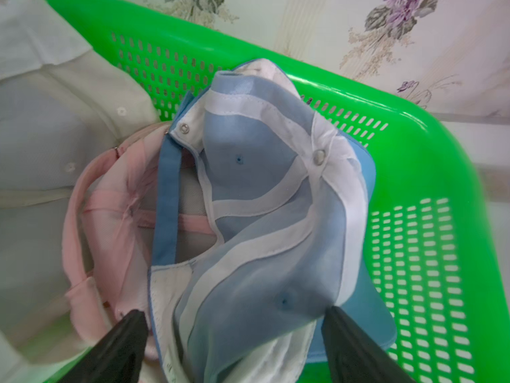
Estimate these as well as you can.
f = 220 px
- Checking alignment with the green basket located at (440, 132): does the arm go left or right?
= right
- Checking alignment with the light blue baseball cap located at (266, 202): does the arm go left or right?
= right
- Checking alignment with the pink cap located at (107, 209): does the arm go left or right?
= left
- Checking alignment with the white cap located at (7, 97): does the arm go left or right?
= left
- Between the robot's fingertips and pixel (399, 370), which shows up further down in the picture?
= pixel (399, 370)
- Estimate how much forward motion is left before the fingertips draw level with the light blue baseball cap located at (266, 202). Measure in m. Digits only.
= 0.071
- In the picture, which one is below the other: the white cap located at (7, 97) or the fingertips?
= the fingertips
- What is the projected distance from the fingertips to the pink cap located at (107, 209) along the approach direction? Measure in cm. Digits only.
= 6.8
